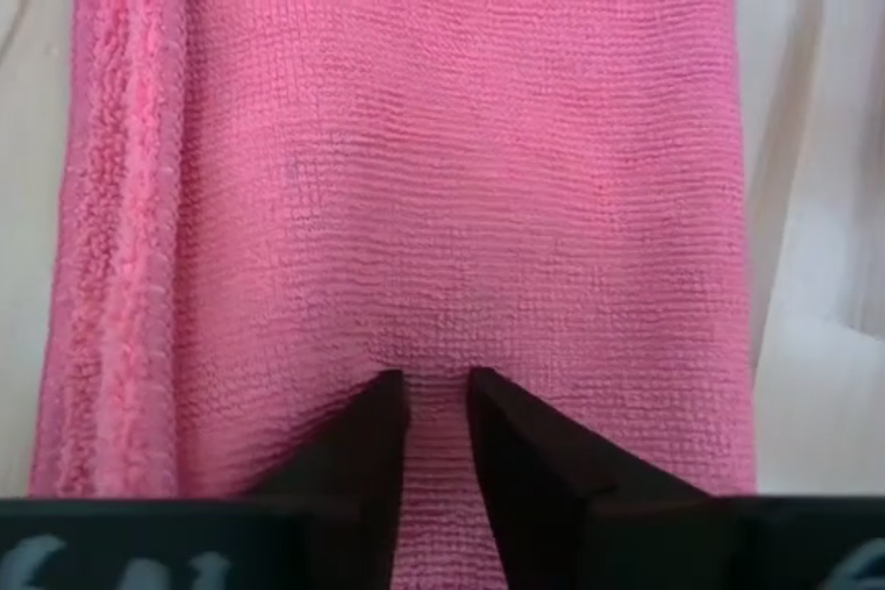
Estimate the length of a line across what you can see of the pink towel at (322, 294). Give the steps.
Real size ≈ 12.8 cm
Edge pixels: (54, 294), (744, 294)
Size in pixels = 744 - 54 = 690 px
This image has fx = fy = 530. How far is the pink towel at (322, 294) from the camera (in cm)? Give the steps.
Distance from the camera = focal length × real size / size in pixels = 530 × 12.8 / 690 = 9.8 cm
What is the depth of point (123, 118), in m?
0.09
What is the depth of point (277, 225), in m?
0.09
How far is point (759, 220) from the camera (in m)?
0.12
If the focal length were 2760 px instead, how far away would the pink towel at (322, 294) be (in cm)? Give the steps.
Distance from the camera = focal length × real size / size in pixels = 2760 × 12.8 / 690 = 51.2 cm
